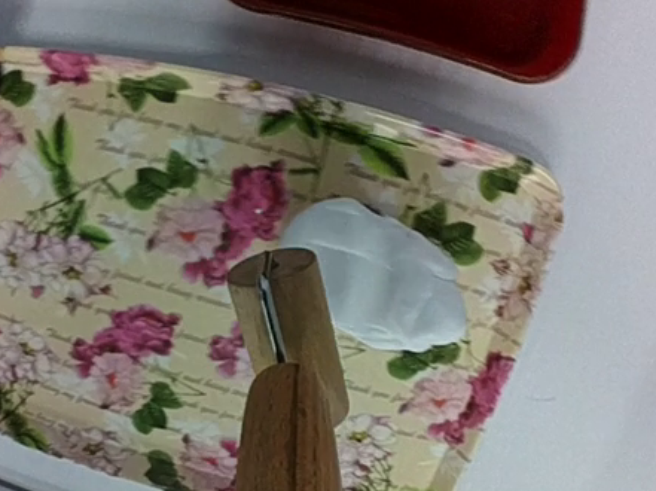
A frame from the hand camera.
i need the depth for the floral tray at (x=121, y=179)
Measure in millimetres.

229 millimeters.

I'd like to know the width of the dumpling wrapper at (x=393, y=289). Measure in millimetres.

53 millimeters.

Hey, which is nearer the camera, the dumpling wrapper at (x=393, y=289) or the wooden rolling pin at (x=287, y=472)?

The wooden rolling pin.

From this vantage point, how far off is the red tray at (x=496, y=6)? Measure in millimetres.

198 millimeters.

